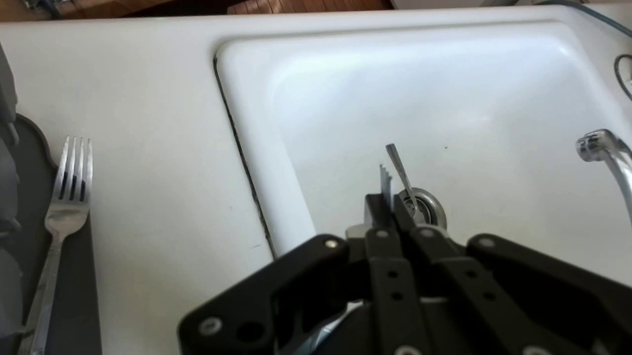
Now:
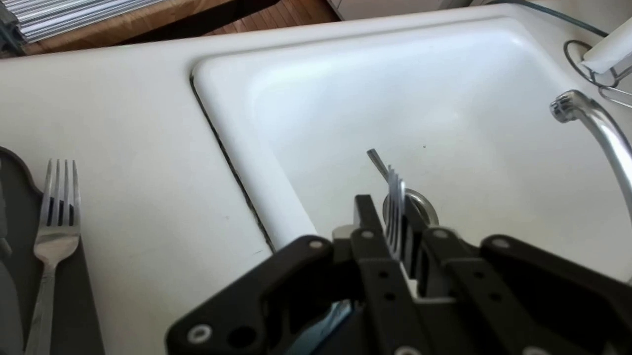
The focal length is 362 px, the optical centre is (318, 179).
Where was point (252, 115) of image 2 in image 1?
[270, 106]
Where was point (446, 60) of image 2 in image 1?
[483, 63]
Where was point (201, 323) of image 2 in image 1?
on the gripper
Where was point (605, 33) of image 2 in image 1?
out of view
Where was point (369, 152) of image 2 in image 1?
[388, 146]
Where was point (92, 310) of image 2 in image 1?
[92, 285]
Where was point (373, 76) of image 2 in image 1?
[402, 73]
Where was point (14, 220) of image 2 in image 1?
[28, 190]
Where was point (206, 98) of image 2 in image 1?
[226, 83]
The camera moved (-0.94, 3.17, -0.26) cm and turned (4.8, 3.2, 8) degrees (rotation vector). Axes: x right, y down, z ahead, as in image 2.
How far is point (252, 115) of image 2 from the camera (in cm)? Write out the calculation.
In image 1: (270, 106)
Lens distortion: small
Without the rotation = (270, 106) rotated by (-4.8, -3.2, -8) degrees = (242, 145)
Shift in y = 145 - 115 = 30 px
Pixels from centre = 145 - 179 = -34 px
Depth = (focal length * move down - pixels from centre * move ahead) / shift = (362 * 3.17 - (-34) * (-0.26)) / 30 = (1147.54 - 8.84) / 30 = 1138.7 / 30 = 38.0 cm
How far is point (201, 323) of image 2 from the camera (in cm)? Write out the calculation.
In image 1: it moves with the camera, so can't triangulate
Depth: about 8.6 cm
